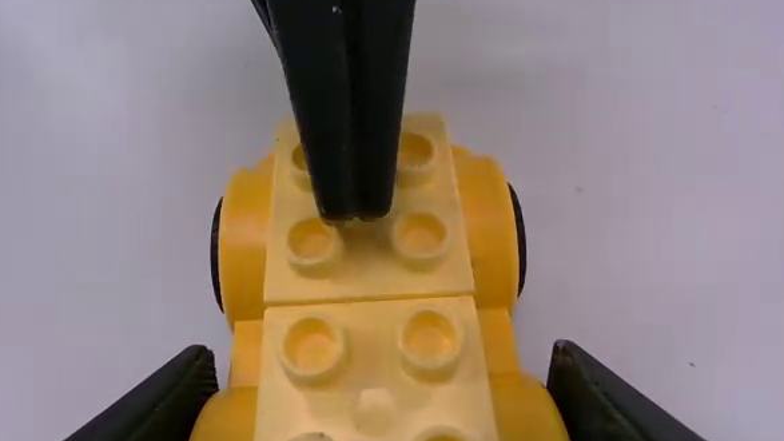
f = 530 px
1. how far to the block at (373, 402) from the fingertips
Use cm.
2.8 centimeters
